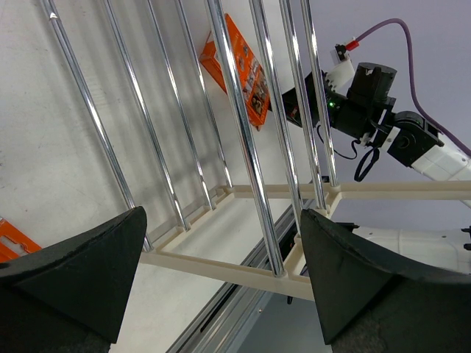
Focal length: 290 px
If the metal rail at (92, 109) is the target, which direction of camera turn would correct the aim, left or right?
left

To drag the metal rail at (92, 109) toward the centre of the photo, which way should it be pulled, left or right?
right

